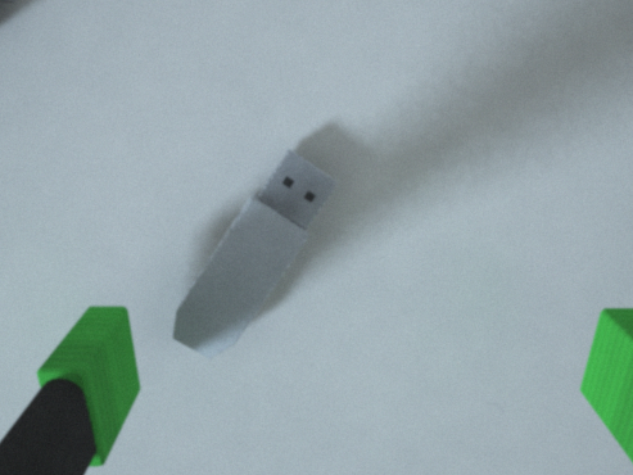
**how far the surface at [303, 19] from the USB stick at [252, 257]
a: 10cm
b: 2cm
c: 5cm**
c

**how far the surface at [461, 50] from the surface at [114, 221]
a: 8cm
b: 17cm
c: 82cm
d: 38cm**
a

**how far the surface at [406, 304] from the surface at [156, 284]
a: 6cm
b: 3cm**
a

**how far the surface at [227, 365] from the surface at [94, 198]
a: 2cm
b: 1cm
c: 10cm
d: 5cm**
d

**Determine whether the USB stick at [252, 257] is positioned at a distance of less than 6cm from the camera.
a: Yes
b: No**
b

